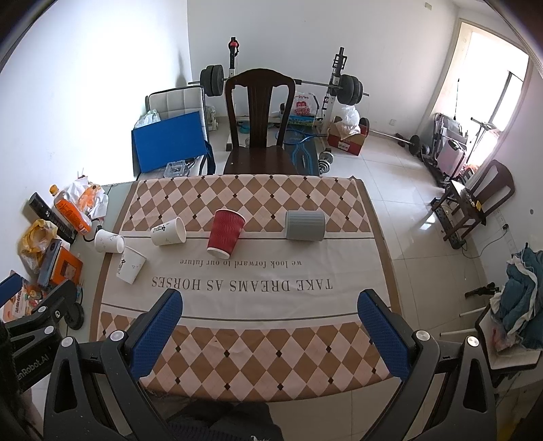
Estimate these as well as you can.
Compute the depth of the grey cup near x=304, y=225 in camera coordinates. I need it in centimeters. Round it.
Approximately 54 cm

Let me know the depth of the white cup near x=170, y=233. I need it in centimeters. Round it.
Approximately 52 cm

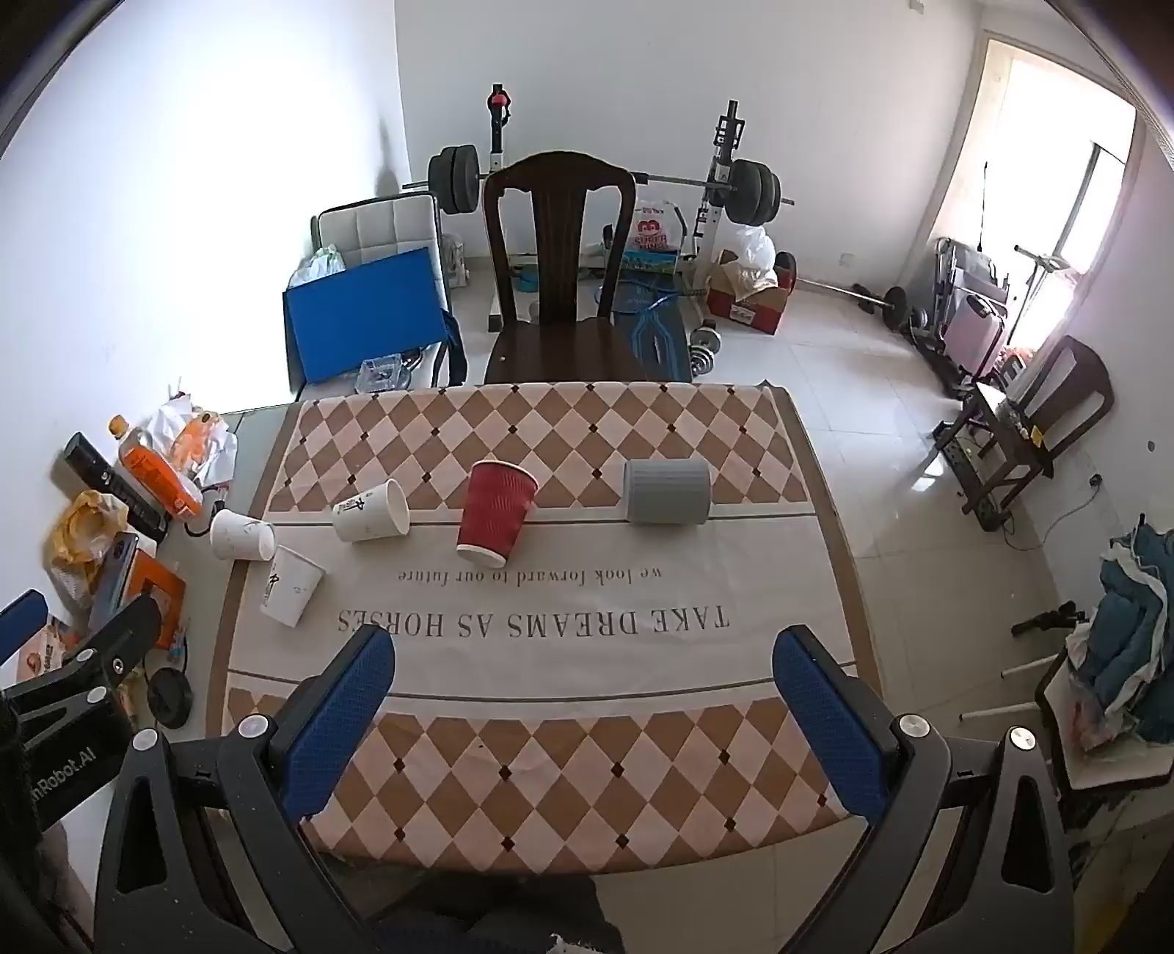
Compute the depth of the grey ribbed cup near x=662, y=492 in camera coordinates. I need it in centimeters. Round it.
Approximately 54 cm

Let me know the depth of the white paper cup near x=291, y=584. I need it in centimeters. Round it.
Approximately 47 cm

